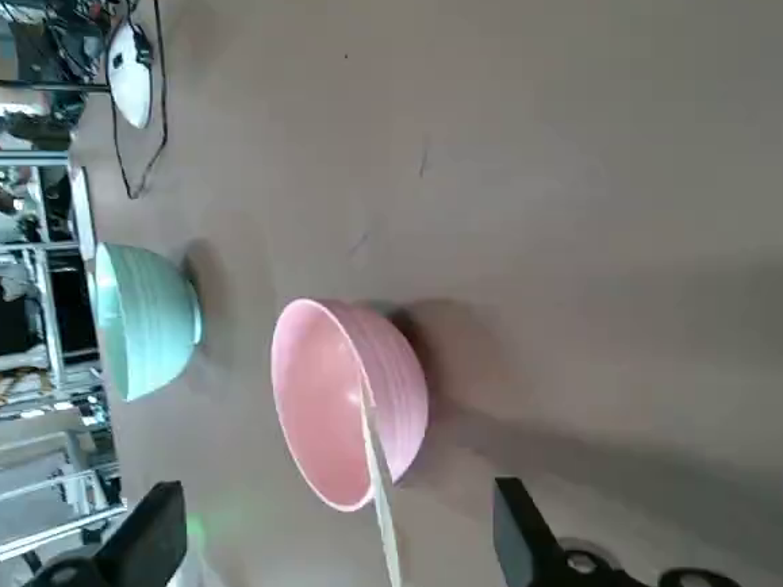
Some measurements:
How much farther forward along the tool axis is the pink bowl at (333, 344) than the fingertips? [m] Around 0.185 m.
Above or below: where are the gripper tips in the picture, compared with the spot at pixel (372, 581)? Above.
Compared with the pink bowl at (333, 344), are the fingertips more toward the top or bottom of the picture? Bottom.
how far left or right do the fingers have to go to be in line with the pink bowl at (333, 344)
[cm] 1.7 cm left.
